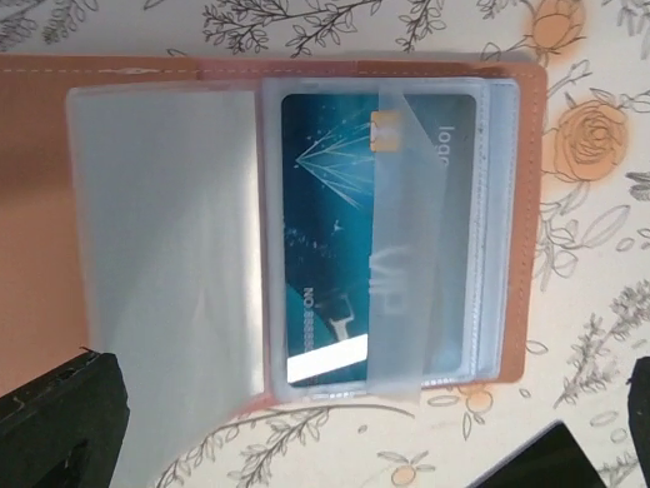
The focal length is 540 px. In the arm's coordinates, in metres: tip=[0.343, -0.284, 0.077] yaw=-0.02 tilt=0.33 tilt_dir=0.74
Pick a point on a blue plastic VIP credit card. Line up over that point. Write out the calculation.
Blue plastic VIP credit card: at (328, 155)
Spot straight below the gripper: (327, 266)
Gap right in the picture ≈ 0.001 m
Gap up in the picture ≈ 0.031 m
Picture right, in the arm's axes = (cos(yaw), sin(yaw)) = (cos(-0.02), sin(-0.02)) = (1.000, -0.020)
Picture up, in the arm's axes = (-sin(yaw), cos(yaw)) = (0.020, 1.000)
Move = gap right * picture right + gap up * picture up = 0.001 * (1.000, -0.020) + 0.031 * (0.020, 1.000) = (0.002, 0.031) m
Goal = tip + move = (0.343, -0.284) + (0.002, 0.031) = (0.345, -0.253) m
Distance to move = sqrt(0.002^2 + 0.031^2) = 0.031 m
Lined up before moving (within 0.02 m)? 0.031 >= 0.02, so no
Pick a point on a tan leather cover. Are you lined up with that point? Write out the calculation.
Tan leather cover: at (3, 90)
Spot straight below the gripper: (327, 266)
Gap right in the picture ≈ -0.077 m
Gap up in the picture ≈ 0.050 m
Picture right, in the arm's axes = (cos(yaw), sin(yaw)) = (cos(-0.02), sin(-0.02)) = (1.000, -0.020)
Picture up, in the arm's axes = (-sin(yaw), cos(yaw)) = (0.020, 1.000)
Move = gap right * picture right + gap up * picture up = -0.077 * (1.000, -0.020) + 0.050 * (0.020, 1.000) = (-0.076, 0.052) m
Goal = tip + move = (0.343, -0.284) + (-0.076, 0.052) = (0.267, -0.232) m
Distance to move = sqrt((-0.076)^2 + 0.052^2) = 0.092 m
Lined up (within 0.02 m)? 0.092 >= 0.02, so no
